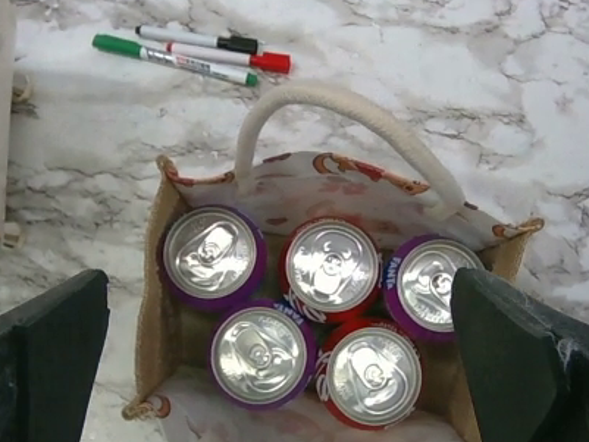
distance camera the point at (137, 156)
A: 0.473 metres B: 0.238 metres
A
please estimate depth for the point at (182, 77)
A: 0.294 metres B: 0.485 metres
B
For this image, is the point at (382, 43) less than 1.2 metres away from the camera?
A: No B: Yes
B
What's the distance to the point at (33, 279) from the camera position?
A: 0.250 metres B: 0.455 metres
B
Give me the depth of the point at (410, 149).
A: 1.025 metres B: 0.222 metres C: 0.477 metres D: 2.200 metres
B
